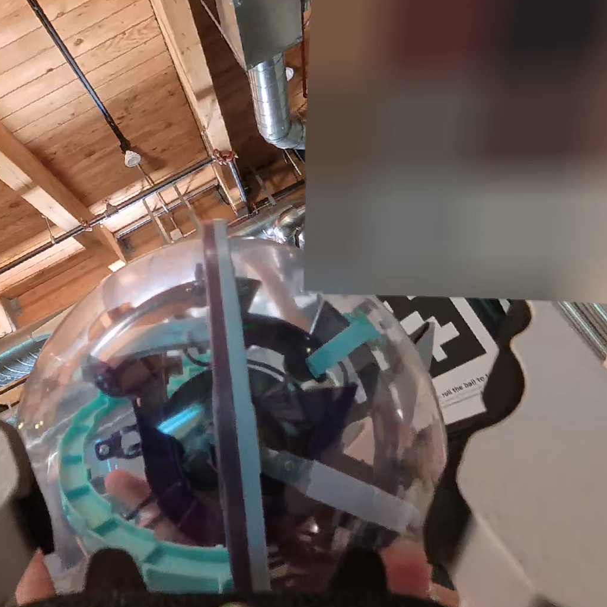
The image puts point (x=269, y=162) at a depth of 4.62 m.
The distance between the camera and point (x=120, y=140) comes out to 3.16 m.
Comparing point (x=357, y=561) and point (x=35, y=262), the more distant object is point (x=35, y=262).
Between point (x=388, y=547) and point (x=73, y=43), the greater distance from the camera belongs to point (x=73, y=43).
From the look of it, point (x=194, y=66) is 2.65 m from the camera.
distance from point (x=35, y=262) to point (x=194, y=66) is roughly 2.51 m
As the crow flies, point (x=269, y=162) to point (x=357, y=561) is 4.79 m.
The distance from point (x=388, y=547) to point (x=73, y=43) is 3.14 m.
